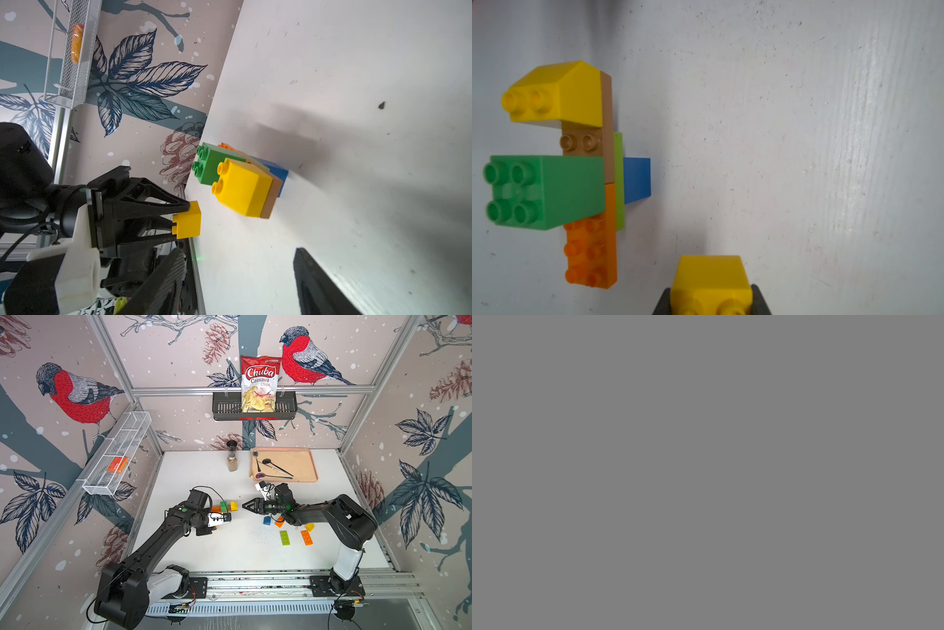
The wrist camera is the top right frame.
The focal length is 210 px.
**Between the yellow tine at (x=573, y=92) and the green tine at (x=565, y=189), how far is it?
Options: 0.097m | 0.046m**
0.046m

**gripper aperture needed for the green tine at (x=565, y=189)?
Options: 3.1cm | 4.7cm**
3.1cm

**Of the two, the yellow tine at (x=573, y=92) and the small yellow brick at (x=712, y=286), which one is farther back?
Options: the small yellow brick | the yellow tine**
the yellow tine

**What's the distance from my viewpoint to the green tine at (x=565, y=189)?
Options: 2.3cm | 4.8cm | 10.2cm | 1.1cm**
10.2cm

